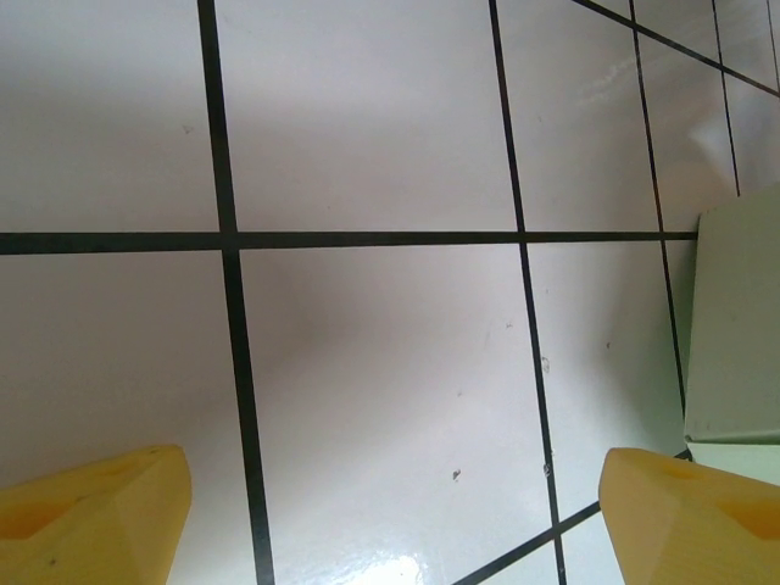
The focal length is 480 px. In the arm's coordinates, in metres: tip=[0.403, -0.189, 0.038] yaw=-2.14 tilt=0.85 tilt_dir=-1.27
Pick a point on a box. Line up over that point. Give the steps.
Box: pixel (737, 330)
Going straight down, the gripper lands at: (325, 450)
Gap right in the picture ≈ 0.172 m
Gap up in the picture ≈ 0.034 m
Picture right, in the arm's axes = (cos(yaw), sin(yaw)) = (cos(-2.14), sin(-2.14)) = (-0.539, -0.842)
Picture up, in the arm's axes = (-sin(yaw), cos(yaw)) = (0.842, -0.539)
Move = gap right · picture right + gap up · picture up = 0.172 · (-0.539, -0.842) + 0.034 · (0.842, -0.539) = (-0.064, -0.163) m
Goal = tip + move = (0.403, -0.189) + (-0.064, -0.163) = (0.339, -0.352) m
Distance to move = √((-0.064)² + (-0.163)²) = 0.175 m
Lined up already (within 0.02 m)? 0.175 ≥ 0.02, so no
